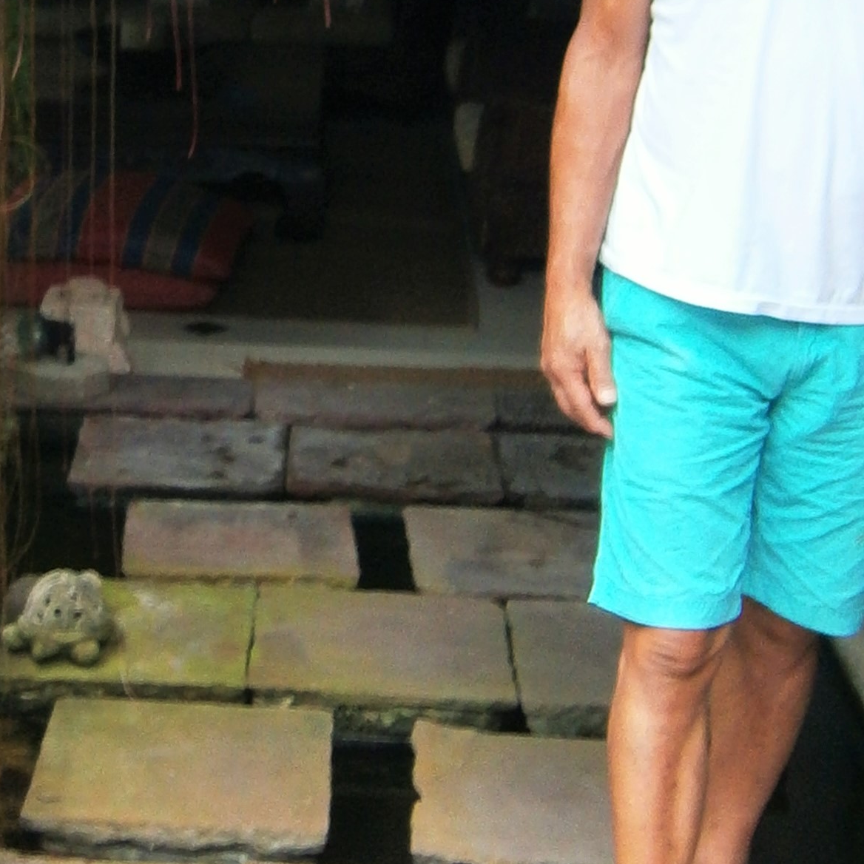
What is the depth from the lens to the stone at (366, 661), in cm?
377.6
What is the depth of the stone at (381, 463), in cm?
473.9
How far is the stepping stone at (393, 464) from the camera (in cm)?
473.9
